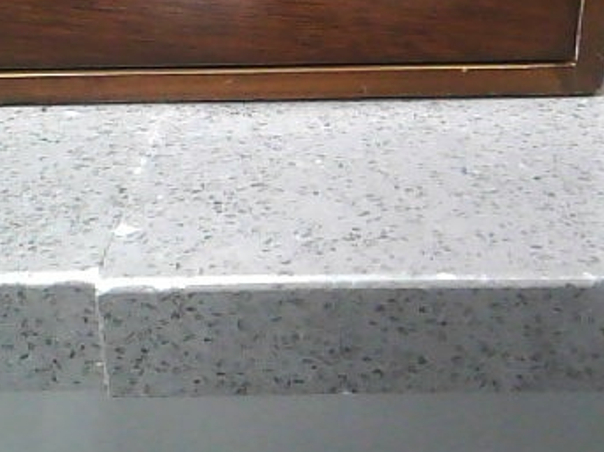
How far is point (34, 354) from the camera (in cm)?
24.9
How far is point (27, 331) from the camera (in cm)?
24.6
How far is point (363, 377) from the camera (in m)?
0.248
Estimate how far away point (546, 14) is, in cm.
33.5
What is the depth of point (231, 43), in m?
0.339
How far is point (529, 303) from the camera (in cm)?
23.9
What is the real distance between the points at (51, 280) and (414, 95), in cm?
16.3
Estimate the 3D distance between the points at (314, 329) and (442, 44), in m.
0.140
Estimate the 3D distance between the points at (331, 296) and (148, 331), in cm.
5.2
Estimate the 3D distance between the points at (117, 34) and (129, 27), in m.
0.006
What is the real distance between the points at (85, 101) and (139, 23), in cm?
4.0
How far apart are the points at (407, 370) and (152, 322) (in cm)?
7.4
